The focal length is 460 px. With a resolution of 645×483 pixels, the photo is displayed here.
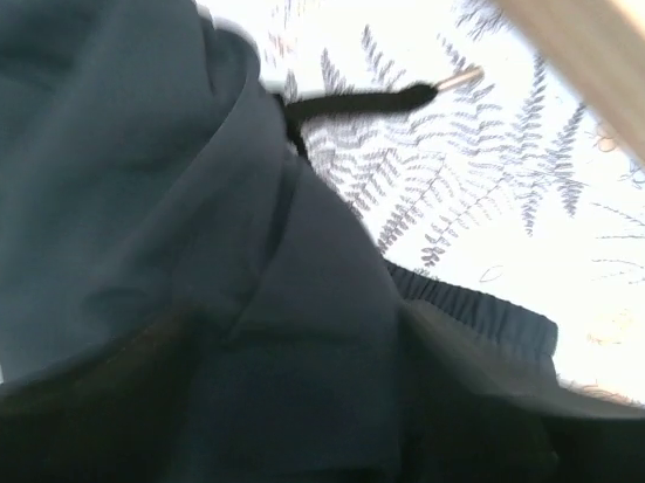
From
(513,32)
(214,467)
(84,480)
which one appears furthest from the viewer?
(513,32)

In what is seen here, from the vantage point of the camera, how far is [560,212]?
0.20 metres

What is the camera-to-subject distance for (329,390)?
0.460 feet

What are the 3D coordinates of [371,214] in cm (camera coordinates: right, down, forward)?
(2.1, -1.2, 20.3)

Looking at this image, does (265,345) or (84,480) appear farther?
(265,345)

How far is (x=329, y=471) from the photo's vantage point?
0.14 metres

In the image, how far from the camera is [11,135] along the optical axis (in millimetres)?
163

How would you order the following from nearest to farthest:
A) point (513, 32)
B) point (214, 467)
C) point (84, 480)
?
point (84, 480), point (214, 467), point (513, 32)

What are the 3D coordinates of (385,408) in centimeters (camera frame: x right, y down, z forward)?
(1.9, 5.1, 14.0)

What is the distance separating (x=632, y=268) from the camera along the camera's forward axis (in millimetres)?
200

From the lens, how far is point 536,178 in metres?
0.20

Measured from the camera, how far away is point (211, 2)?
0.654ft

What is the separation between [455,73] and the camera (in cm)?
19.8

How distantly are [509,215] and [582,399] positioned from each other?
0.14m

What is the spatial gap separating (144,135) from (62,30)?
54 mm

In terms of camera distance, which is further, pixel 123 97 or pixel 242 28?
pixel 242 28

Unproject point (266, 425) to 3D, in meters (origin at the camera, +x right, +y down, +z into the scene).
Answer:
(-0.017, 0.056, 0.138)

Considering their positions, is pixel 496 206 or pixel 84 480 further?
pixel 496 206

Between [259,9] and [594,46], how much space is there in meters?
0.13

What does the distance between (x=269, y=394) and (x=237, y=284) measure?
0.116ft

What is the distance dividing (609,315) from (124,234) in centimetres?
19.9

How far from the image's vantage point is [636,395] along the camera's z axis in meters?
0.20

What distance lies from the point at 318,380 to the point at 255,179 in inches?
2.62
